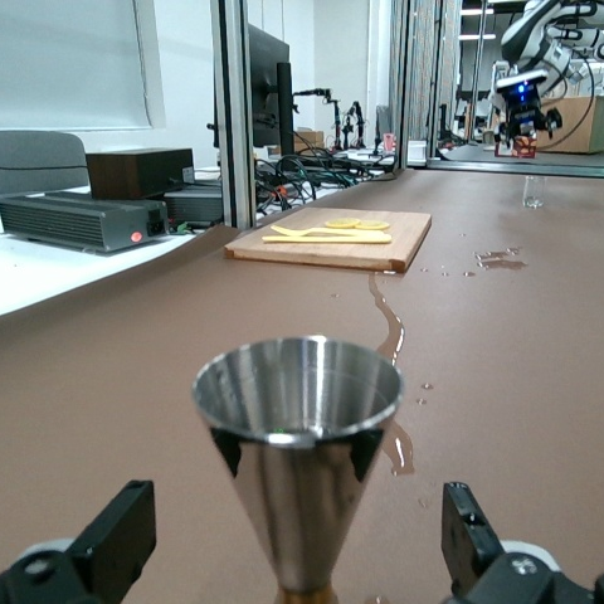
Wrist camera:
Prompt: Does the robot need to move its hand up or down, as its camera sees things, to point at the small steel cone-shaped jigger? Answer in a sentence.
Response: Aiming the end effector at the small steel cone-shaped jigger requires, in the camera image, a move up.

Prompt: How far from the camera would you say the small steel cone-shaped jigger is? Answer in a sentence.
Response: Seen from the camera, the small steel cone-shaped jigger lies at a depth of 12.6 cm.

